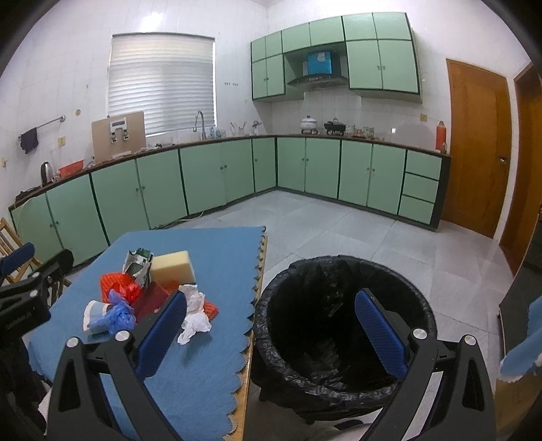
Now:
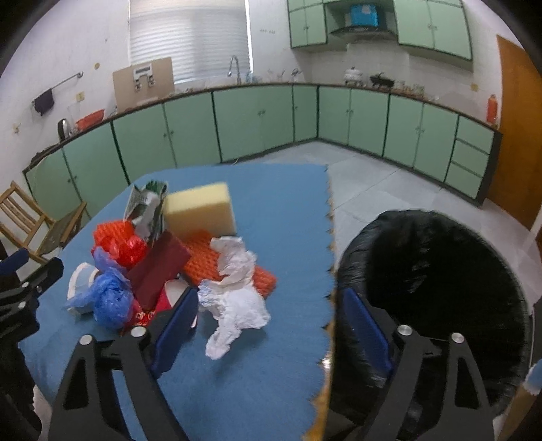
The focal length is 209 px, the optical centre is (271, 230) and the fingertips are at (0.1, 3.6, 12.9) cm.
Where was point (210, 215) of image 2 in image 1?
[178, 271]
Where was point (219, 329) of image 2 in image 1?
[184, 331]
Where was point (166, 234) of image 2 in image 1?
[153, 283]
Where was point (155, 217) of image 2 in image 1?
[147, 273]
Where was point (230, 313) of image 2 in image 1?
[190, 323]
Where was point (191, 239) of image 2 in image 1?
[168, 285]
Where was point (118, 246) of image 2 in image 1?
[125, 289]
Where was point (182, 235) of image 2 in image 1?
[162, 283]
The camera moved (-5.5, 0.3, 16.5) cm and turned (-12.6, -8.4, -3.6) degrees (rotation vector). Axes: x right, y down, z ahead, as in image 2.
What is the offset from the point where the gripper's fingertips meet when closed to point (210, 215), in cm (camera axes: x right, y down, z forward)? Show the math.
Same point in image 1: (178, 271)
Lens distortion: small
Without the rotation = (178, 271) rotated by (12.6, 8.4, 3.6) degrees = (213, 219)
Shift in y = 219 - 215 = 4 px, too small to triangulate
Depth by eye: about 26.5 cm
Right of the camera: about -8.0 cm
Down from the camera: about -2.0 cm
From the fingertips = (right, down, depth) - fingertips = (-8.0, -2.0, 26.5) - (0.1, 3.6, 12.9) = (-8.1, -5.6, 13.6) cm
Between the fingers? no
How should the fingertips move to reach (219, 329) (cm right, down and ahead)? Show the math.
Same point in image 1: (184, 331)
Lens distortion: too large to triangulate
Depth by eye: about 15.4 cm
Right of the camera: about -4.3 cm
Down from the camera: about 8.1 cm
From the fingertips = (right, down, depth) - fingertips = (-4.3, 8.1, 15.4) - (0.1, 3.6, 12.9) = (-4.4, 4.5, 2.5) cm
Between the fingers? no
